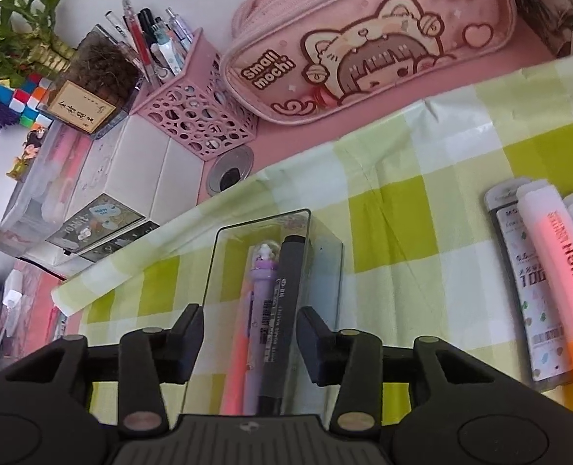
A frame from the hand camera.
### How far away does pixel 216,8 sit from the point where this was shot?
roughly 28.4 centimeters

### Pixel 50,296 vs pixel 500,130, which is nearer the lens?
pixel 500,130

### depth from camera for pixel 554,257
roughly 13.6 centimeters

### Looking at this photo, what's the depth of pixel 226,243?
roughly 30.1 centimeters

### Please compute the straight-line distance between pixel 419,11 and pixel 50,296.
roughly 71.9 centimeters

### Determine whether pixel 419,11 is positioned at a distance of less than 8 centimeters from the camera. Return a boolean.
false

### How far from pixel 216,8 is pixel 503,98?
roughly 25.4 centimeters

